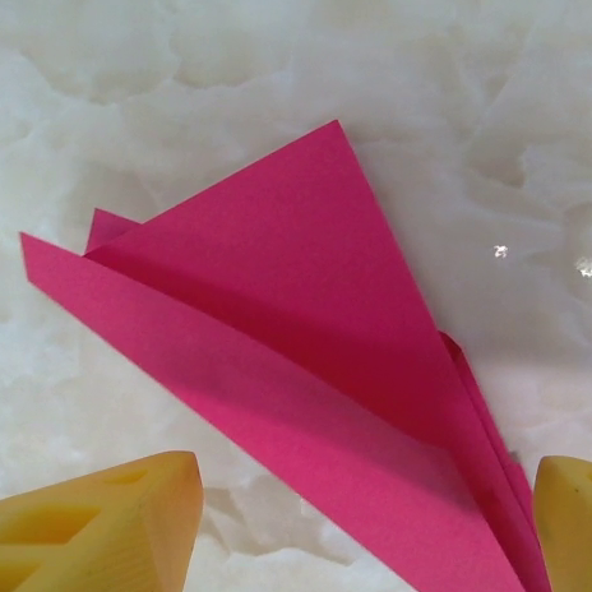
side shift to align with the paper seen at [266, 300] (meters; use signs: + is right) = -0.026
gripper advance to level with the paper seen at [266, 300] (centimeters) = 4.3
